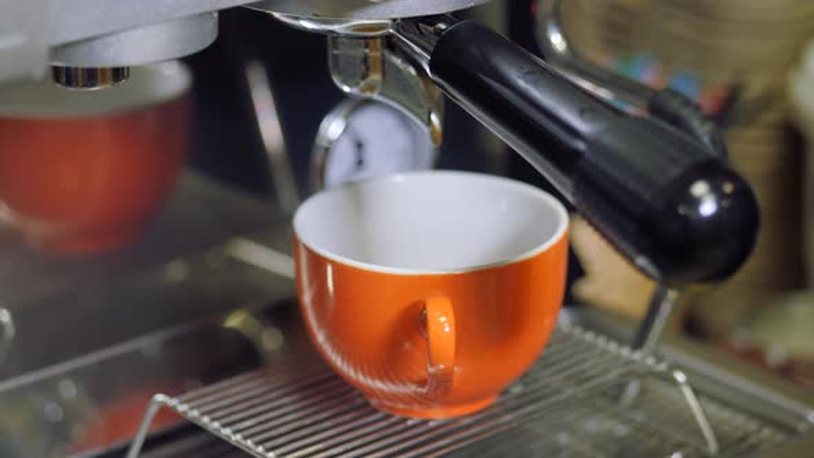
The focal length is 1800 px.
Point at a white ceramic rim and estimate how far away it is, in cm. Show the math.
Position in the image: (465, 269)
Endpoints: (294, 231), (567, 217)
Span in the image = √((567 - 294)² + (231 - 217)²) = 273 px
Physical span ≈ 10.0 cm
Depth = focal length × physical span / span in the image = 1800 × 10.0 / 273 = 65.9 cm
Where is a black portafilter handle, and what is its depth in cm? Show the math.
Position in the image: (600, 156)
Endpoints: (402, 24), (744, 258)
Span in the image = √((744 - 402)² + (258 - 24)²) = 414 px
Physical span ≈ 11.8 cm
Depth = focal length × physical span / span in the image = 1800 × 11.8 / 414 = 51.3 cm
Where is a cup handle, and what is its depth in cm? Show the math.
Position in the image: (439, 345)
Endpoints: (439, 297), (440, 396)
Span in the image = √((440 - 439)² + (396 - 297)²) = 99 px
Physical span ≈ 3.3 cm
Depth = focal length × physical span / span in the image = 1800 × 3.3 / 99 = 60.0 cm
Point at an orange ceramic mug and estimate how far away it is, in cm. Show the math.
Position in the image: (432, 284)
Endpoints: (300, 293), (564, 279)
Span in the image = √((564 - 300)² + (293 - 279)²) = 264 px
Physical span ≈ 9.4 cm
Depth = focal length × physical span / span in the image = 1800 × 9.4 / 264 = 64.1 cm
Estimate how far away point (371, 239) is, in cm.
69.3
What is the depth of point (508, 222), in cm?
68.2
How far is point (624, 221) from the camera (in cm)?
50.6
